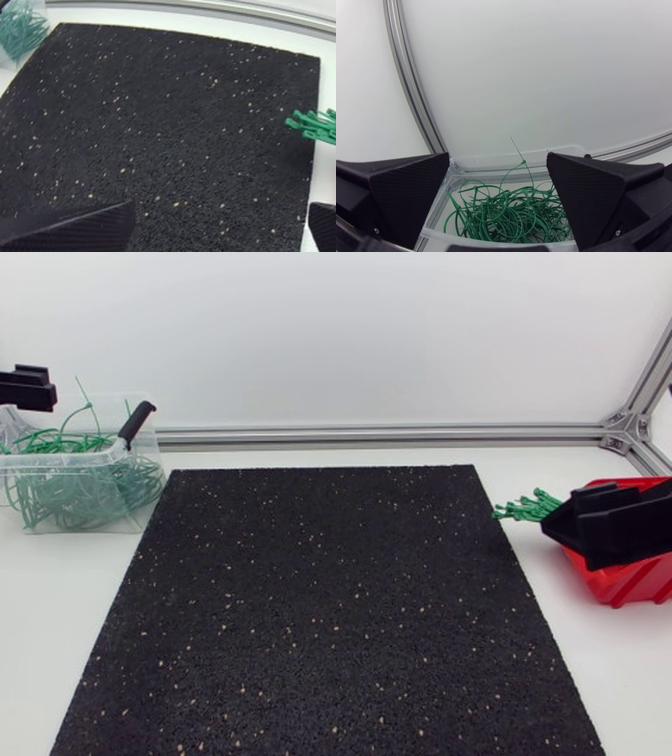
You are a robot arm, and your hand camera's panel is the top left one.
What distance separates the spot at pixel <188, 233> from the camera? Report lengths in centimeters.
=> 33.4 cm
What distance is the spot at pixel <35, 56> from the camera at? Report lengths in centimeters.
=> 58.9 cm
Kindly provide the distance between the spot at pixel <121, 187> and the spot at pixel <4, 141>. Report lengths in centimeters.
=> 26.1 cm
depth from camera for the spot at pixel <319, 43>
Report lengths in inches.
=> 19.9 in
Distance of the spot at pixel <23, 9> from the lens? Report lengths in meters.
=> 0.534 m
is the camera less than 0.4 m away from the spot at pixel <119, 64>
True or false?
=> false
